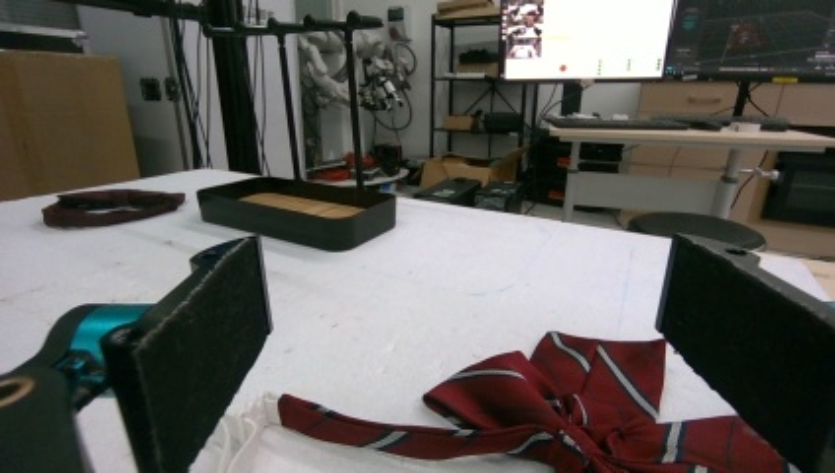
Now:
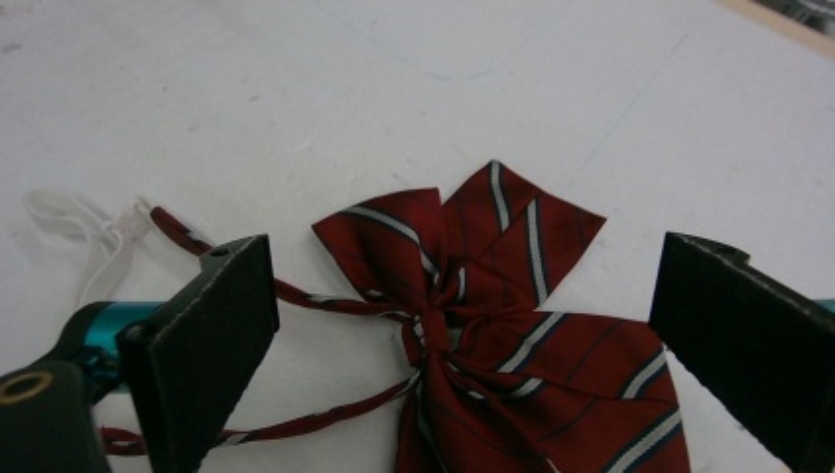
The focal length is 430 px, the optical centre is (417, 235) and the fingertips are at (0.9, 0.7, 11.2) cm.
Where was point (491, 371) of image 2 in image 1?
[656, 463]
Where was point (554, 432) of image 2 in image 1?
out of view
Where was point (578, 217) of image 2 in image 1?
[642, 347]
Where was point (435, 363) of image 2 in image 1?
[600, 465]
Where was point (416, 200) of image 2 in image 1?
[508, 357]
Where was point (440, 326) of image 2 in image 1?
[585, 438]
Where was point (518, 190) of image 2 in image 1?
[582, 344]
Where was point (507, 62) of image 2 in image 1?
[520, 279]
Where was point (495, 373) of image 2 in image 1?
[661, 464]
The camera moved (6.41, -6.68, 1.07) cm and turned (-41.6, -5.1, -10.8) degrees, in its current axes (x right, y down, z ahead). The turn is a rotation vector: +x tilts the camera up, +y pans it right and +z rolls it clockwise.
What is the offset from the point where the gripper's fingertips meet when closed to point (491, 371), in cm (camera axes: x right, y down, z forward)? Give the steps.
In image 1: (656, 463)
Lens distortion: small
Without the rotation = (656, 463) rotated by (41.6, 5.1, 10.8) degrees = (660, 176)
Parallax in y = 176 - 371 = -195 px
Pixels from centre = 176 - 235 = -59 px
Depth = (focal length × move down - pixels from centre × move ahead) / parallax = (430 × (-6.68) - (-59) × 1.07) / (-195) = (-2872.4 - (-63.13)) / (-195) = -2809.27 / (-195) = 14.4 cm
Right of the camera = (x - centre x) × depth / focal length = (491 - 417) × 14.4 / 430 = 2.5 cm
Down from the camera = (y - centre y) × depth / focal length = (371 - 235) × 14.4 / 430 = 4.6 cm
Offset = (right, down, depth) - fingertips = (2.5, 4.6, 14.4) - (0.9, 0.7, 11.2) = (1.6, 3.9, 3.2) cm
Would the fingertips close on that exact spot? no
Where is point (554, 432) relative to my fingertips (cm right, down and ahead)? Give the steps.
In image 1: out of view, so can't triangulate
Depth by eye ≈ 14.3 cm
Right of the camera = (x - centre x) × depth / focal length = (554 - 417) × 14.3 / 430 = 4.6 cm
Down from the camera = (y - centre y) × depth / focal length = (432 - 235) × 14.3 / 430 = 6.6 cm
Offset = (right, down, depth) - fingertips = (4.6, 6.6, 14.3) - (0.9, 0.7, 11.2) = (3.7, 5.9, 3.1) cm
Would the fingertips close on that exact spot? no
